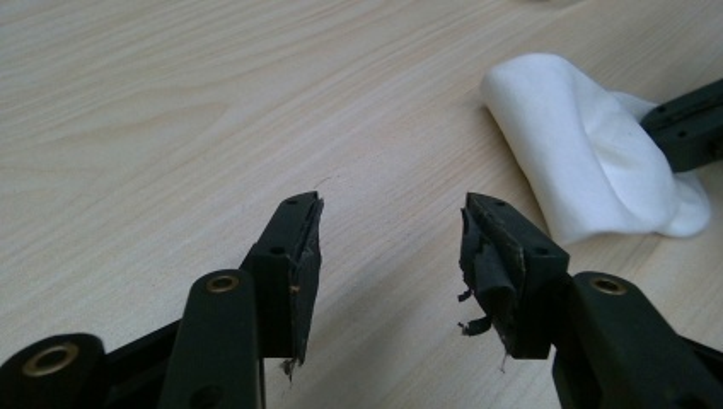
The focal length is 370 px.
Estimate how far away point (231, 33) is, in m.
0.191
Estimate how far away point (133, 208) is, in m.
0.134
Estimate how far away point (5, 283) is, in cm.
11.7
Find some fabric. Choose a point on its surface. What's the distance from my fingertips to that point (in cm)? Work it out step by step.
Where the fingertips would meet: at (393, 229), depth ≈ 11.4 cm
Fabric: at (609, 190), depth ≈ 13.5 cm
Forward = object depth - fingertip depth = 13.5 - 11.4 = 2.1 cm
Right of the fingertips ≈ 8.1 cm
Down from the fingertips ≈ -1.3 cm
Straight-line distance = √(forward² + right² + down²) = √(2.1² + 8.1² + (-1.3)²) = 8.5 cm
